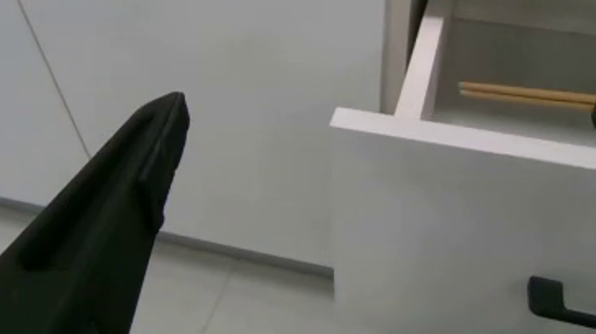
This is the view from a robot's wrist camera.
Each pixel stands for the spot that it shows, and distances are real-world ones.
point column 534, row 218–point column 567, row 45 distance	398 mm.
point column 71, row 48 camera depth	594 mm.
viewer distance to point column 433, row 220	333 mm.
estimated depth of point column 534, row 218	304 mm.
